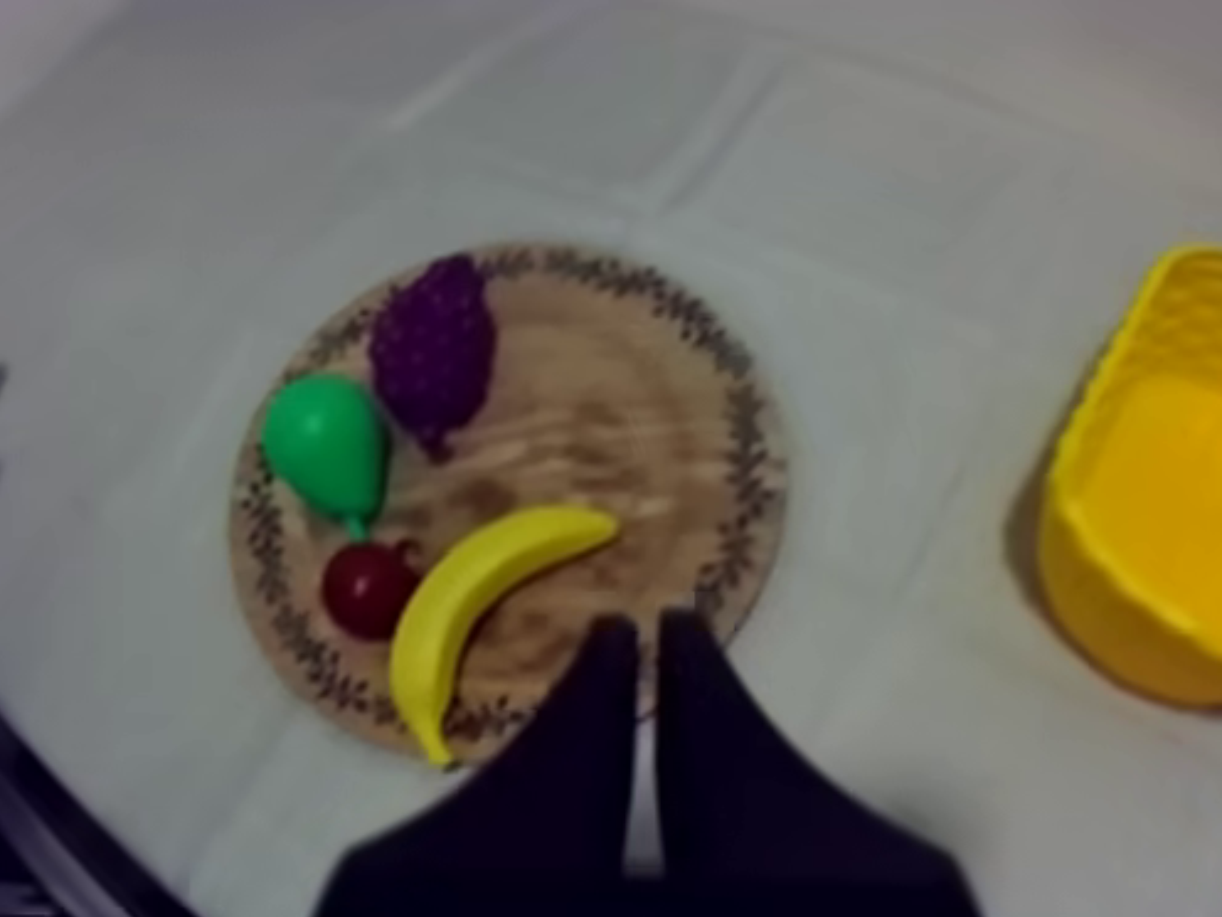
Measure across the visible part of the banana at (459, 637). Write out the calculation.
Physical size: about 12.6 cm
Opposite edges: (402, 716), (557, 505)
Apparent size = sqrt((557 - 402)^2 + (716 - 505)^2) = 262 px
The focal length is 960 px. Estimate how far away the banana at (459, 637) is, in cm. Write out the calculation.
Distance from the camera = focal length * physical size / apparent size = 960 * 12.6 / 262 = 46.2 cm
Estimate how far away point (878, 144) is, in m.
0.61
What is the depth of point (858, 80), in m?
0.64
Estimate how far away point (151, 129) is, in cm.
66.5
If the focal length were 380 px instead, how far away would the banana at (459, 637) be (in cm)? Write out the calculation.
Distance from the camera = focal length * physical size / apparent size = 380 * 12.6 / 262 = 18.3 cm
